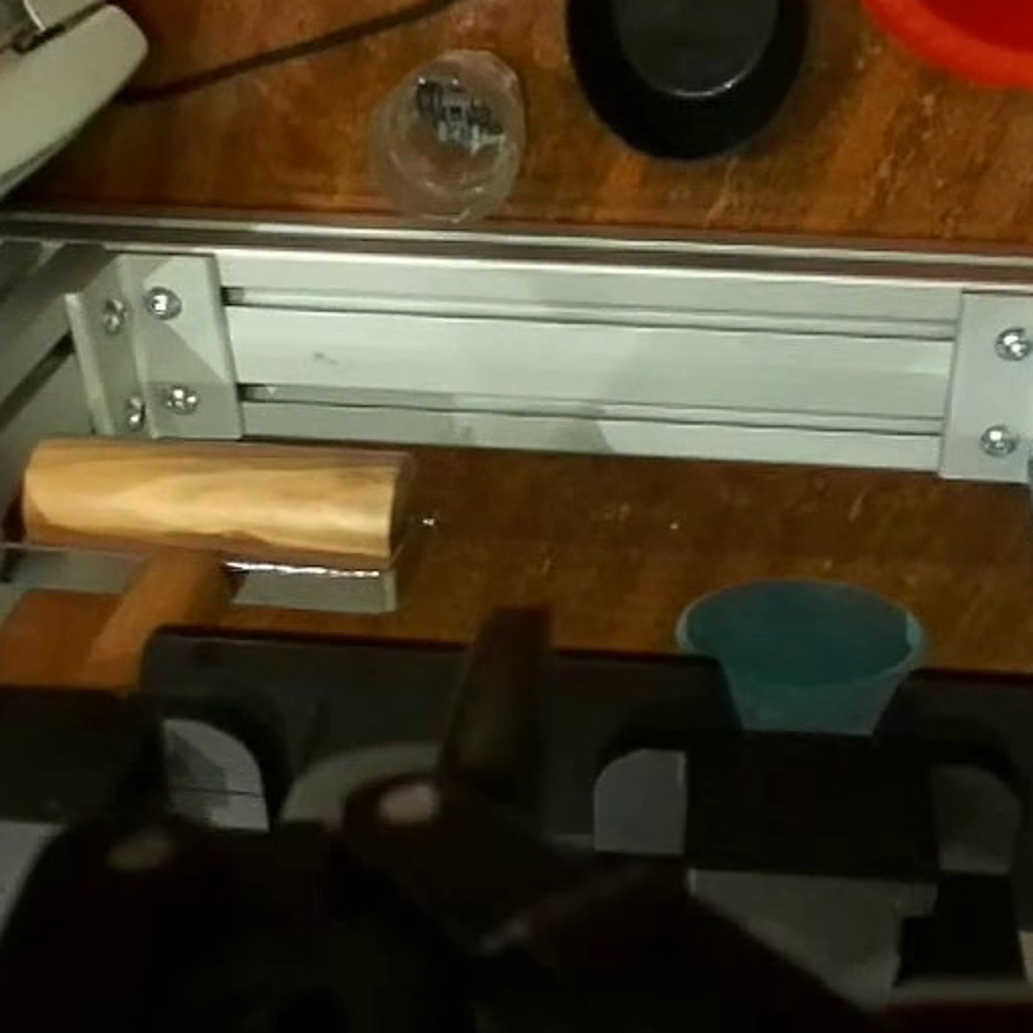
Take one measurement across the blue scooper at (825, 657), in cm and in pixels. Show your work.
Actual size ≈ 6.5 cm
Endpoints: (686, 650), (920, 662)
Size in the image = √((920 − 686)² + (662 − 650)²) = 234 px
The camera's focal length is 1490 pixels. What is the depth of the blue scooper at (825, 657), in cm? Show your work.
Depth = focal length × actual size ÷ size in the image = 1490 × 6.5 ÷ 234 = 41.4 cm
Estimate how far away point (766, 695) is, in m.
0.380
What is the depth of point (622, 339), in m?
0.548
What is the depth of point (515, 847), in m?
0.110
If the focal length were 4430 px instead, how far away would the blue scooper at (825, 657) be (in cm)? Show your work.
Depth = focal length × actual size ÷ size in the image = 4430 × 6.5 ÷ 234 = 123.1 cm
